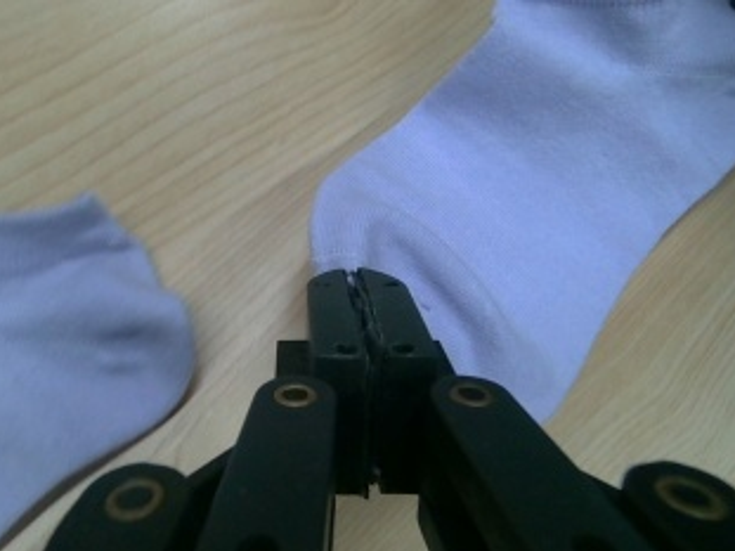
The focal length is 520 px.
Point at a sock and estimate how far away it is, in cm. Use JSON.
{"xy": [511, 199], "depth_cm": 16.8}
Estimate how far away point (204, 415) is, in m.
0.137
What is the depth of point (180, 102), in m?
0.172
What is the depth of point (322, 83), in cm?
18.1
